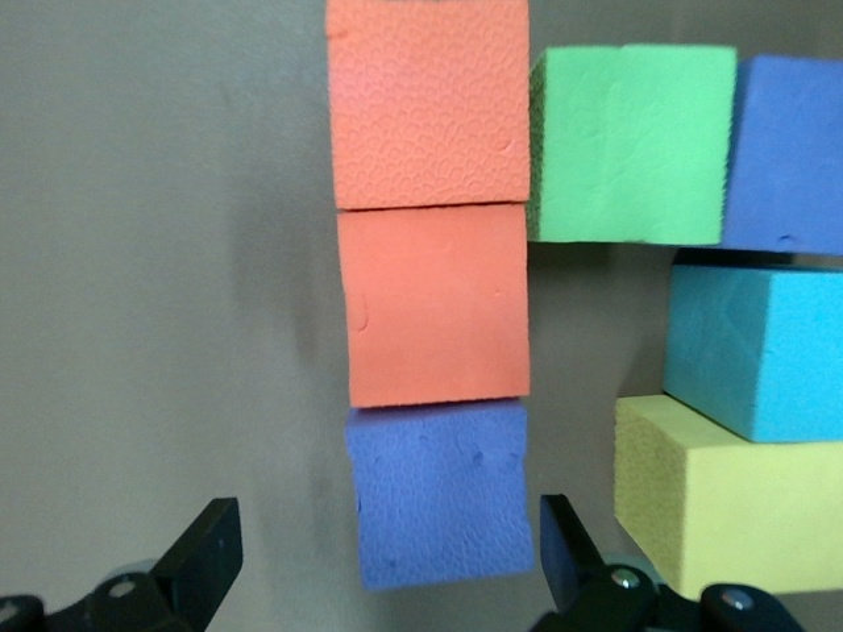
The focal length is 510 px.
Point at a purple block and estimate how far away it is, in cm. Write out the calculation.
Location: (437, 468)
Opposite edges: (435, 406), (446, 580)
Apparent size = sqrt((446 - 435)^2 + (580 - 406)^2) = 174 px
Actual size: about 6.0 cm
Distance = focal length * actual size / apparent size = 510 * 6.0 / 174 = 17.6 cm
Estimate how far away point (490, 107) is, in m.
0.149
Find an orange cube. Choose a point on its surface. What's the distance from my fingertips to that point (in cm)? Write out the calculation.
Where the fingertips would meet: at (390, 503), depth: about 16.4 cm
Orange cube: at (435, 277), depth: about 15.8 cm
Ahead = object depth - fingertip depth = 15.8 - 16.4 = -0.6 cm
Right of the fingertips: about 1.4 cm
Down from the fingertips: about -7.2 cm
Straight-line distance = sqrt(ahead^2 + right^2 + down^2) = sqrt((-0.6)^2 + 1.4^2 + (-7.2)^2) = 7.4 cm
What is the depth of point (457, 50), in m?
0.146
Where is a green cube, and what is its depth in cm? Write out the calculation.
Location: (630, 121)
Opposite edges: (629, 242), (634, 45)
Apparent size = sqrt((634 - 629)^2 + (242 - 45)^2) = 197 px
Actual size: about 5.9 cm
Distance = focal length * actual size / apparent size = 510 * 5.9 / 197 = 15.3 cm
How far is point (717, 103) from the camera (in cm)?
15.6
